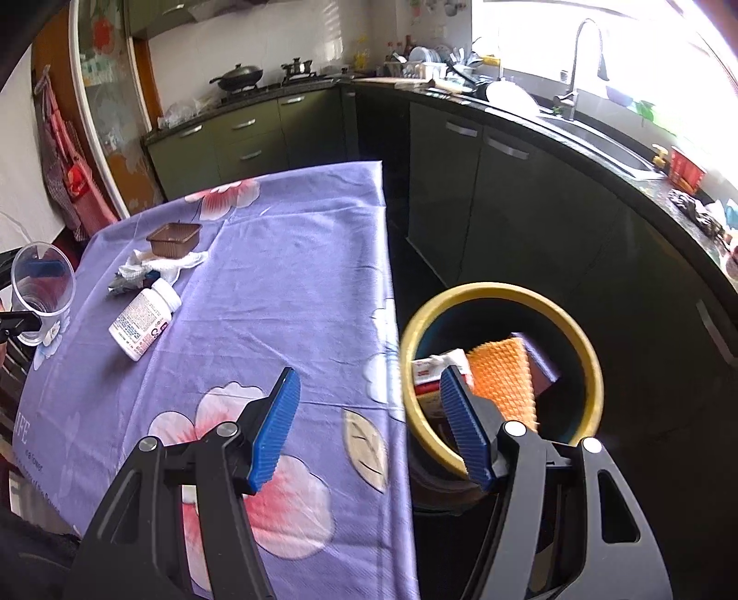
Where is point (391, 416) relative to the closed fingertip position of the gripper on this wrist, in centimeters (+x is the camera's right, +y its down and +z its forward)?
(1.6, 4.0, 5.6)

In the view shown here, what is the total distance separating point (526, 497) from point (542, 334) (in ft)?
1.062

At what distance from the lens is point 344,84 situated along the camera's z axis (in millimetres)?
1302

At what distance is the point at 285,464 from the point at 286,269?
197 millimetres

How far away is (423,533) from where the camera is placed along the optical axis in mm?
611

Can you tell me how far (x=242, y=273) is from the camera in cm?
29.9

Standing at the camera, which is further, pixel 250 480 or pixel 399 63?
pixel 399 63

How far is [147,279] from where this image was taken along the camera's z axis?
276mm

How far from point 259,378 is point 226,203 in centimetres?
32.9

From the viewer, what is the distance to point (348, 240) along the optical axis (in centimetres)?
31.8

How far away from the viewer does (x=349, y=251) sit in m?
0.304

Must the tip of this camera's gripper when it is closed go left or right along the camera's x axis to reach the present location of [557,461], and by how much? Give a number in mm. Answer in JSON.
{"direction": "right", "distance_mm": 56}

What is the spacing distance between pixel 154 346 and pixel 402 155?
113.7cm

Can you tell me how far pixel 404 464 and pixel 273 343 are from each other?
5.71 inches

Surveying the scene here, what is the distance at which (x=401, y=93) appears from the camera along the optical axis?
85.2 cm

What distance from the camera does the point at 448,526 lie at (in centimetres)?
61.8

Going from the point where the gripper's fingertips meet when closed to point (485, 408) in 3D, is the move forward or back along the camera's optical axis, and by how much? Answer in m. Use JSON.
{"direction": "back", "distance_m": 0.043}

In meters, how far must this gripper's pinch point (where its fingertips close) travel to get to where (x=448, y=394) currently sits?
0.039

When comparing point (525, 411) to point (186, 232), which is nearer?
point (525, 411)

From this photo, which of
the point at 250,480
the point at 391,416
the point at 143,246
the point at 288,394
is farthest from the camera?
the point at 143,246

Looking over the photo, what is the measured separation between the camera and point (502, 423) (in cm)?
7.6

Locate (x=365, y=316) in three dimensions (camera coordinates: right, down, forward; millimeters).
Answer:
(-1, 10, 245)

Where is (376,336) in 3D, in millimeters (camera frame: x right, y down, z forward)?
(8, 26, 230)

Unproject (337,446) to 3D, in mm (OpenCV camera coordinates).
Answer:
(-20, 96, 175)

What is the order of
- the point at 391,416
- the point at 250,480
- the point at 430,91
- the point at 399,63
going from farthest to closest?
the point at 399,63 > the point at 430,91 > the point at 391,416 > the point at 250,480

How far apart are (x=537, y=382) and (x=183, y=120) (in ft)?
7.111

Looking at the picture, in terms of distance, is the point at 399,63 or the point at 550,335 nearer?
the point at 550,335
